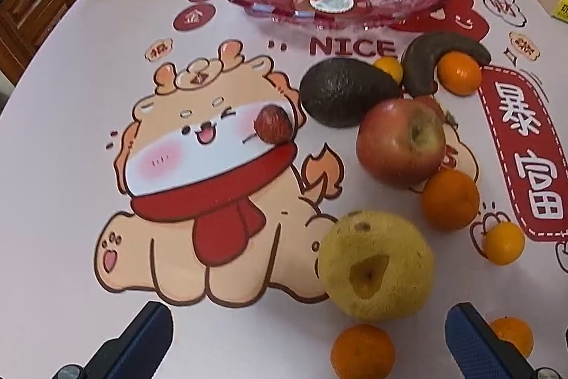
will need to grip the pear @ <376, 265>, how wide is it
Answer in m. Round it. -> The pear @ <376, 265>: about 0.07 m.
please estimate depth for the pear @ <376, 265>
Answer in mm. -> About 177 mm.
